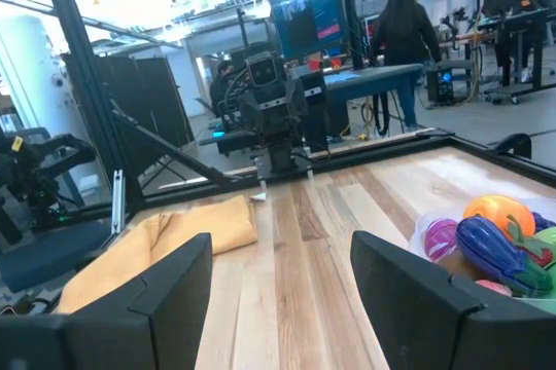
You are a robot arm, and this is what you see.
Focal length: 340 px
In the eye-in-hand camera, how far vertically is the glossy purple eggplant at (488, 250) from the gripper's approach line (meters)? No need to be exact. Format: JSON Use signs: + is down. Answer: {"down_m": 0.08}
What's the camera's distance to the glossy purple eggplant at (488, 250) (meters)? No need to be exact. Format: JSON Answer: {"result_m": 0.26}
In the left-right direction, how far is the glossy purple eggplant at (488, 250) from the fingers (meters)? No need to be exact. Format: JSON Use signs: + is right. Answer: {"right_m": 0.18}
